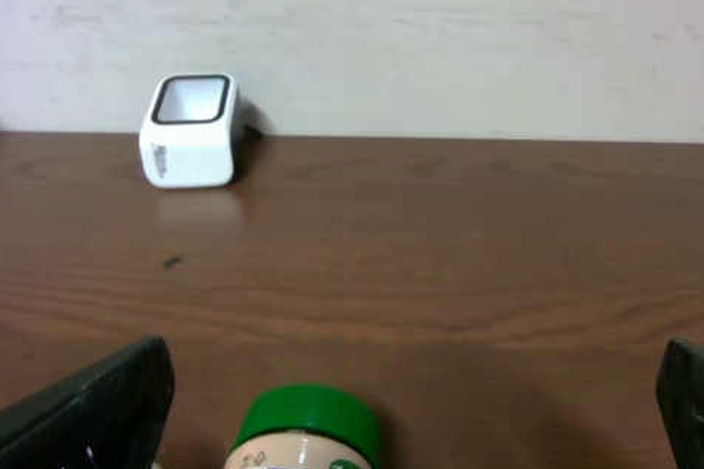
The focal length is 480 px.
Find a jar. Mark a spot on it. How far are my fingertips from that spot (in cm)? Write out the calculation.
Where the fingertips would meet: at (408, 382), depth: about 9.5 cm
Jar: at (311, 432), depth: about 19.5 cm
Forward = object depth - fingertip depth = 19.5 - 9.5 = 10.0 cm
Right of the fingertips: about -4.0 cm
Down from the fingertips: about 5.7 cm
Straight-line distance = sqrt(forward^2 + right^2 + down^2) = sqrt(10.0^2 + (-4.0)^2 + 5.7^2) = 12.2 cm
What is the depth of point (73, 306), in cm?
34.8
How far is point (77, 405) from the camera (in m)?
0.07
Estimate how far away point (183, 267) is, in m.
0.39
